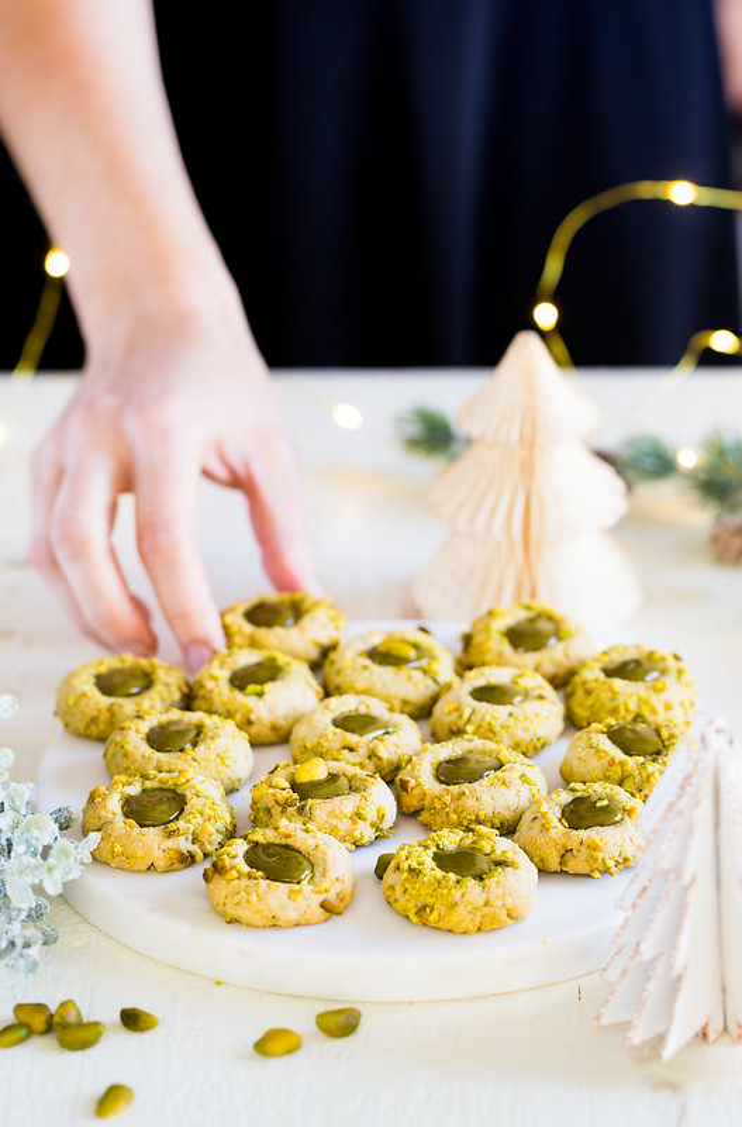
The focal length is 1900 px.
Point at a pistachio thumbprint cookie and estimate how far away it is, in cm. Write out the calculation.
Location: (461, 881)
Opposite edges: (382, 879), (535, 882)
Apparent size = √((535 − 382)² + (882 − 879)²) = 153 px
Physical size ≈ 5.0 cm
Distance from the camera = focal length × physical size ÷ apparent size = 1900 × 5.0 ÷ 153 = 62.1 cm
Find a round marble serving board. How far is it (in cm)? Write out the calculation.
Location: (345, 938)
Opposite edges: (83, 871), (607, 955)
Apparent size = √((607 − 83)² + (955 − 871)²) = 531 px
Physical size ≈ 17.4 cm
Distance from the camera = focal length × physical size ÷ apparent size = 1900 × 17.4 ÷ 531 = 62.3 cm
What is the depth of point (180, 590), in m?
0.80
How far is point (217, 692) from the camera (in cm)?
73.6
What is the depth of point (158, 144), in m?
0.93
